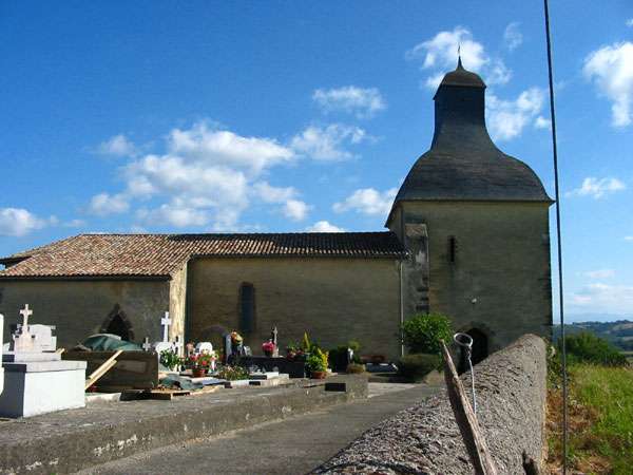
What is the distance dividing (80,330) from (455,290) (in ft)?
49.6

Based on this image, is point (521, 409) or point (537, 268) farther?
point (537, 268)

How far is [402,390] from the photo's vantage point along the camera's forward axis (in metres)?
16.7

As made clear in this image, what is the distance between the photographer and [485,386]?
18.0ft

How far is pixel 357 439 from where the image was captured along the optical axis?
142 inches

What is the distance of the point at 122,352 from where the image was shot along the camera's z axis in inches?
389

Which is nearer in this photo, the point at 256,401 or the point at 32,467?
the point at 32,467

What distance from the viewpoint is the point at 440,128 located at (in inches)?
1195

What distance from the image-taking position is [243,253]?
26.2 meters

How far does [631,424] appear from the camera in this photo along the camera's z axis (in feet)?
26.2

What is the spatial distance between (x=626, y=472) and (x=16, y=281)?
23509 mm

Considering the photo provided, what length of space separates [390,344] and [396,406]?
14.1 metres

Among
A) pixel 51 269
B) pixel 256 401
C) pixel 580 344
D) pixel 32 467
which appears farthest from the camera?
pixel 580 344

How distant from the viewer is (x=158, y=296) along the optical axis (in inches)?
928

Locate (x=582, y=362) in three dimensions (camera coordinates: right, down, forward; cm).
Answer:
(855, 401, 2062)

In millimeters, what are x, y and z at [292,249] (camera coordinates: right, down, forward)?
(-976, 499, 26422)

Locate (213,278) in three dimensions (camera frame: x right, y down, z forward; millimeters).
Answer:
(-4243, 1675, 26516)

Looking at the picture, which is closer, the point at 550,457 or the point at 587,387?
the point at 550,457

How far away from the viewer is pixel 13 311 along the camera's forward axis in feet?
81.3

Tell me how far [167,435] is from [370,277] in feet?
63.9

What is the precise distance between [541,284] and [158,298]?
15.7 m

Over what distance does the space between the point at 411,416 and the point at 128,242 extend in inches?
990

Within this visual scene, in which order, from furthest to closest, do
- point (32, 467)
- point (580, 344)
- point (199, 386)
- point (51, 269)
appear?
point (580, 344) → point (51, 269) → point (199, 386) → point (32, 467)
